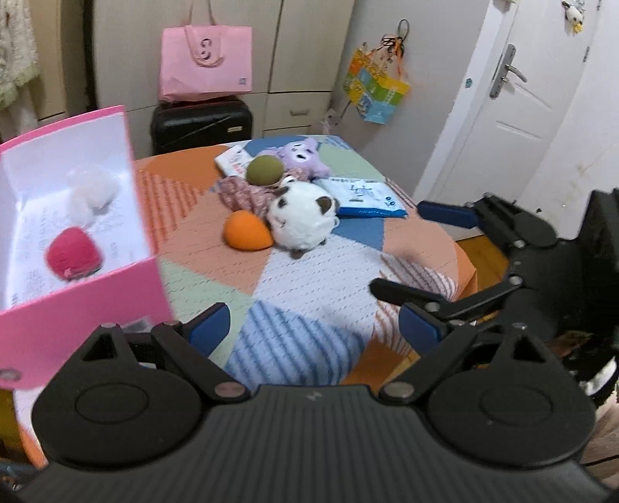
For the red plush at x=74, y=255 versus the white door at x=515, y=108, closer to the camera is the red plush.
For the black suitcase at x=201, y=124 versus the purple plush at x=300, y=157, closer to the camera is the purple plush.
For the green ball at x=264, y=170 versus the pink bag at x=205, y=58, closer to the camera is the green ball.
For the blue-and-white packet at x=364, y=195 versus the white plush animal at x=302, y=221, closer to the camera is the white plush animal.
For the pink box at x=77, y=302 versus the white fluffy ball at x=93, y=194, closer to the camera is the pink box.
